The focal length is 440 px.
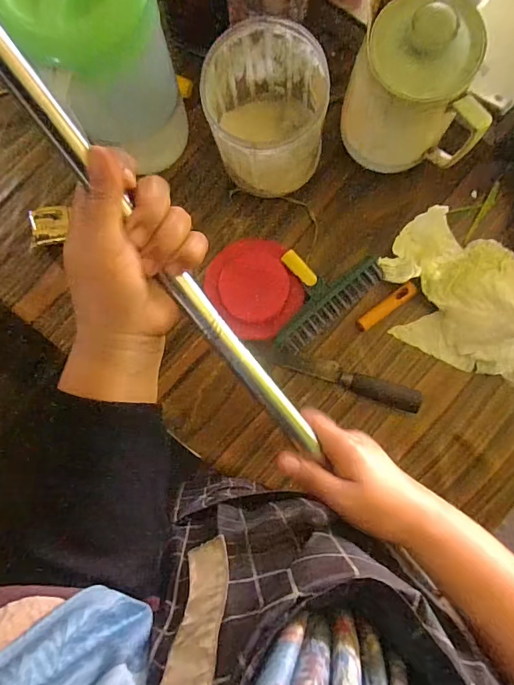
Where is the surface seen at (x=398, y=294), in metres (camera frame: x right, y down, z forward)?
(0.194, -0.066, 0.605)

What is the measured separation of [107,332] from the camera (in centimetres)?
26.2

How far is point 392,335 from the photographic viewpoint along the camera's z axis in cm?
61.9

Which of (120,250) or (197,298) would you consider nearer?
(120,250)

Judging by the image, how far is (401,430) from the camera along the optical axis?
2.009ft

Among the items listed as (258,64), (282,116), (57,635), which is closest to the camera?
(57,635)

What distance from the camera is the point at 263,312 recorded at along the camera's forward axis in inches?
23.73

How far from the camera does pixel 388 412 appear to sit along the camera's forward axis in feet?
2.018

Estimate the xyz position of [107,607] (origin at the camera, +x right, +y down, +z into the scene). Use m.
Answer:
(-0.086, 0.154, 0.255)

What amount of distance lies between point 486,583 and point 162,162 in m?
0.622

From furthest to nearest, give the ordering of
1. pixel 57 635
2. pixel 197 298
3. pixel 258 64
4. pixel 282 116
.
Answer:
pixel 282 116 → pixel 258 64 → pixel 197 298 → pixel 57 635

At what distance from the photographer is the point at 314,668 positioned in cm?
19.6

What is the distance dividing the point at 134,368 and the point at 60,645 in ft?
0.488

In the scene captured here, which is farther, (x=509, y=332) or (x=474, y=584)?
(x=509, y=332)

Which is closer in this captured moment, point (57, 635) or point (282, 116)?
point (57, 635)

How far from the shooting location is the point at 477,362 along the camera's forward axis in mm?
608

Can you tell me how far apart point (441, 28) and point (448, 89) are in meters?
0.055

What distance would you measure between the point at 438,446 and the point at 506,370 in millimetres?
137

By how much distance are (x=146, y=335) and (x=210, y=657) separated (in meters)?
0.175

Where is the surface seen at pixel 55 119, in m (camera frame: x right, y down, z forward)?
(-0.112, -0.124, 0.245)

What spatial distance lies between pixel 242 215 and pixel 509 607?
0.539 meters

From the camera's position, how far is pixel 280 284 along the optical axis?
1.988ft

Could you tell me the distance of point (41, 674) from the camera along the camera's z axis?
206mm
